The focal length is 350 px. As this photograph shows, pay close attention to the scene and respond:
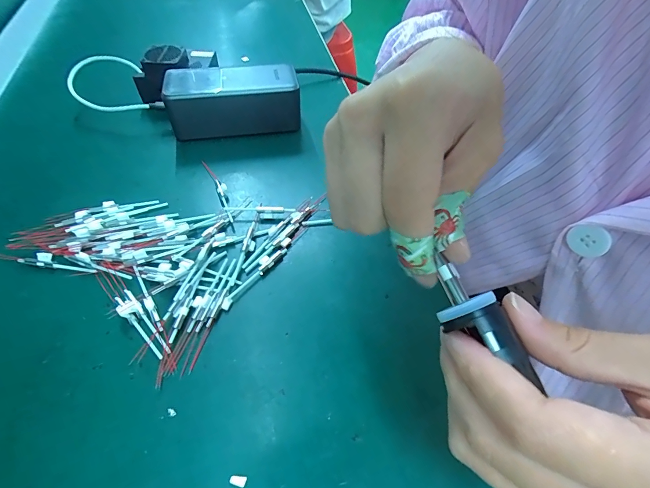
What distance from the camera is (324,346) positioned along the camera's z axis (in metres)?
0.23

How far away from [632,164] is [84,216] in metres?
0.36

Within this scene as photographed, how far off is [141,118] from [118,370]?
0.26 m

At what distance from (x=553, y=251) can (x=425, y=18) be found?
0.21 m

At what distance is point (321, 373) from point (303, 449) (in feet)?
0.14

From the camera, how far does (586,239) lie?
19.2cm

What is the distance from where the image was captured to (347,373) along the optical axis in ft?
0.72

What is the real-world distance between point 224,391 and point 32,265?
0.18 meters

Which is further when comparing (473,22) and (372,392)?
(473,22)

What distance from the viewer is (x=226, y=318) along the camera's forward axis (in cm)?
24.4

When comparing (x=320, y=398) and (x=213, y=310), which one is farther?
(x=213, y=310)

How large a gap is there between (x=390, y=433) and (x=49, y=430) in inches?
7.60

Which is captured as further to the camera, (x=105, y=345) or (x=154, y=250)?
(x=154, y=250)

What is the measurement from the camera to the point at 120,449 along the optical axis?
0.19 metres

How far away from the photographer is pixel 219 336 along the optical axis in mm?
235

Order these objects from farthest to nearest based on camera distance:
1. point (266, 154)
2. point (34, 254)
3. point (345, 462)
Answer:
point (266, 154) → point (34, 254) → point (345, 462)

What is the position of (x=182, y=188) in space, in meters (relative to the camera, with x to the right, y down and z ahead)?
(-0.132, -0.051, 0.325)

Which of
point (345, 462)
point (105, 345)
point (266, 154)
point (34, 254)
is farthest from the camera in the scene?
point (266, 154)

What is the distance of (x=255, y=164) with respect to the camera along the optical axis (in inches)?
13.72

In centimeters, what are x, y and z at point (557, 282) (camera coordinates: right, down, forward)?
(14.2, 2.3, 21.4)

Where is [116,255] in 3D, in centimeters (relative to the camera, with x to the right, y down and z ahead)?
(-15.8, 0.9, 26.5)

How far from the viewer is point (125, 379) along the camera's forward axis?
0.22 m

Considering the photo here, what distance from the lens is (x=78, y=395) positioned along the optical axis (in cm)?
20.9
